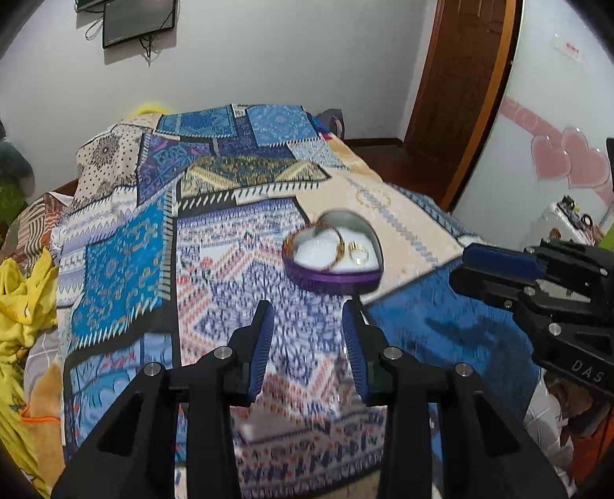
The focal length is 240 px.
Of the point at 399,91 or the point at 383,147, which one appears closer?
the point at 399,91

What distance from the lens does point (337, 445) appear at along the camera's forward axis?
0.413ft

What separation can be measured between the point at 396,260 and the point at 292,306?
123mm

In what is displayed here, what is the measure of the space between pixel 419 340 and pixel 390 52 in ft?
6.664

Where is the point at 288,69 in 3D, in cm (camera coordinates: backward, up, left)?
(-118.6, 110.9, 11.9)

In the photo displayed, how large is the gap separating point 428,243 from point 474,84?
1769 mm

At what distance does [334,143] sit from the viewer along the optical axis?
27.13 inches

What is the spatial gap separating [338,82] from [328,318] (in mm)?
1720

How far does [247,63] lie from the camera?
1055 mm

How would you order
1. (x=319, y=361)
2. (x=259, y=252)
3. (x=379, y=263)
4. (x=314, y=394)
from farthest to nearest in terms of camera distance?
(x=259, y=252)
(x=379, y=263)
(x=319, y=361)
(x=314, y=394)

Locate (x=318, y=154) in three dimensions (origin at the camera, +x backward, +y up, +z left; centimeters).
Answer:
(-64.5, 26.7, -3.2)

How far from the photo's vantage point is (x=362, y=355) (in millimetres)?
77

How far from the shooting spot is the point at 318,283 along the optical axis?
0.222 metres

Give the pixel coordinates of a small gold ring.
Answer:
(358,252)

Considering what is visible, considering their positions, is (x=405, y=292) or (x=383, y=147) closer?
(x=405, y=292)

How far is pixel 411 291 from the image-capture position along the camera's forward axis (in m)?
0.225

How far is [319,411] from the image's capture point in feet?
0.486

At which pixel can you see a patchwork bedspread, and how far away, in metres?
(124,245), 0.271 metres

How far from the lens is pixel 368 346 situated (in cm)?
8.2

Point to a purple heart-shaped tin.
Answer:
[333,255]
